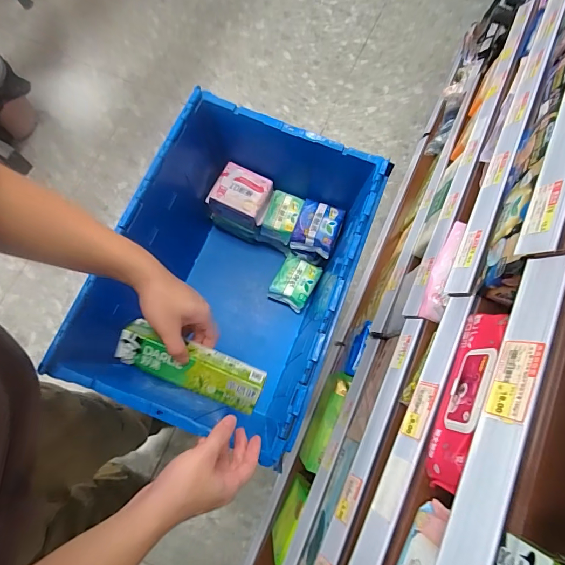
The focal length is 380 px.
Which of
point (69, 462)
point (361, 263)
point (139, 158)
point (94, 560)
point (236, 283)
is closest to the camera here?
point (94, 560)

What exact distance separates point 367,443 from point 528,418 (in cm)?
38.9

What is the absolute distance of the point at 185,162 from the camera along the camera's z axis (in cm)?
90.0

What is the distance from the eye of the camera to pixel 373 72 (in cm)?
191.9

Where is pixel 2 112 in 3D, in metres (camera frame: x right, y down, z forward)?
(-1.097, -0.670, 1.549)

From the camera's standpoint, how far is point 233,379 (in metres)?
0.52

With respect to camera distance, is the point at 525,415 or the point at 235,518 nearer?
the point at 525,415

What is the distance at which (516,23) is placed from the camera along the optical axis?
1.01m

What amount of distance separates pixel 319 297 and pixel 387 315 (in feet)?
0.62

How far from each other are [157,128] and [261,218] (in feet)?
3.87

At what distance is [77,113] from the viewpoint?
6.508ft

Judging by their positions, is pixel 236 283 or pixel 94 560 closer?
pixel 94 560

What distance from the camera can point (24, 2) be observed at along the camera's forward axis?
6.911 feet

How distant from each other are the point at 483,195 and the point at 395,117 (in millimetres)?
1379

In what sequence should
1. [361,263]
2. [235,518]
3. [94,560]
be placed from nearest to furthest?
[94,560] → [235,518] → [361,263]

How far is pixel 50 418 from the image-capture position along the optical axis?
1.763 ft

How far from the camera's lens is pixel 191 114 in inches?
31.14

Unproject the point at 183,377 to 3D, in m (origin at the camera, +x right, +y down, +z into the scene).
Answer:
(-0.135, 0.129, 0.526)

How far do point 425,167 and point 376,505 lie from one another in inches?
55.33

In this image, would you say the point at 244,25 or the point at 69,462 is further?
the point at 244,25

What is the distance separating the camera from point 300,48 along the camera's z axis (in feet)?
6.40

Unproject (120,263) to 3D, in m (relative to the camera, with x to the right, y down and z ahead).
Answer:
(-0.191, -0.023, 0.461)

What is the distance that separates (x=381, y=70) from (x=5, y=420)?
2100 millimetres
